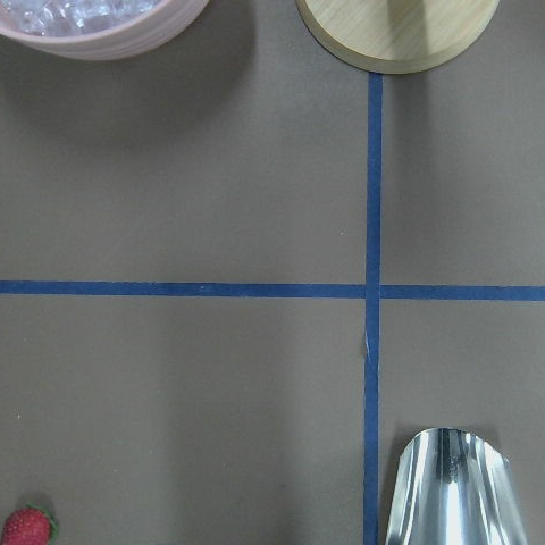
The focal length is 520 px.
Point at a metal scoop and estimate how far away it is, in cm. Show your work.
Position in the image: (454, 499)
Endpoints: (395, 486), (512, 486)
Span in the image = 512 - 395 = 117 px
True span: about 7.7 cm
Distance = focal length * true span / span in the image = 520 * 7.7 / 117 = 34.2 cm
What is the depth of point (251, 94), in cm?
38.7
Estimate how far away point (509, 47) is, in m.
0.375
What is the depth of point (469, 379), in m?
0.366
